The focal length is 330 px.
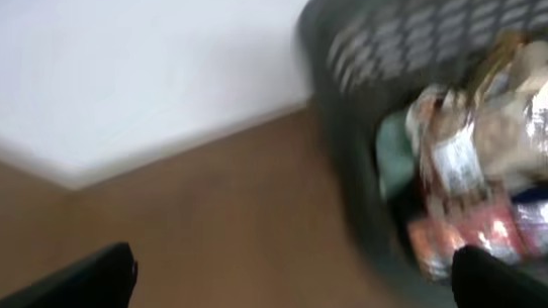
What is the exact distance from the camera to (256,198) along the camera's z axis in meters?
0.551

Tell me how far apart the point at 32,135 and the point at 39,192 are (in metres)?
0.132

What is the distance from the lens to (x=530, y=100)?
31.6 cm

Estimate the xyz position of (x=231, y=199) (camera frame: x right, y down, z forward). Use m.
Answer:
(-0.072, 0.077, 0.567)

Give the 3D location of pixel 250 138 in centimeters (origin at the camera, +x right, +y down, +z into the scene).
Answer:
(-4.3, -2.8, 61.1)

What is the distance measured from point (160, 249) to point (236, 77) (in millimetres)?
317

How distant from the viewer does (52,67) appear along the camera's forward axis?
459 mm

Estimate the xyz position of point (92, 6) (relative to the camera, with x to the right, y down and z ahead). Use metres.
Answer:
(-0.211, -0.172, 0.387)

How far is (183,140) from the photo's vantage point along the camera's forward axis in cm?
65.5

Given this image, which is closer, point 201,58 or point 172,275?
point 201,58

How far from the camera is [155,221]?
1.966 ft

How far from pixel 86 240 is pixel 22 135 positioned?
216 mm

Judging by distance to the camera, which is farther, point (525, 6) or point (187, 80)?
point (187, 80)

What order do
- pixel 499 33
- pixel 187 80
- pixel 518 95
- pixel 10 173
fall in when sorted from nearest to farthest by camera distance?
pixel 518 95
pixel 499 33
pixel 187 80
pixel 10 173

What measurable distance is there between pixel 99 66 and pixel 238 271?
0.357 meters

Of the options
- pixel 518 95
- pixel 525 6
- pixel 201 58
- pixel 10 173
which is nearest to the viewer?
pixel 518 95

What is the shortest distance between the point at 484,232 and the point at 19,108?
26.01 inches

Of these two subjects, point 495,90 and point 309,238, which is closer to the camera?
point 495,90

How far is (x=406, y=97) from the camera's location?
1.490 ft

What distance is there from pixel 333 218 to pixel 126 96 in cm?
37.5

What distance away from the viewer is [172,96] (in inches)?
21.42

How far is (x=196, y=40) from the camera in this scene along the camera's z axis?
44.5 centimetres

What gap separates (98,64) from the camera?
18.21 inches
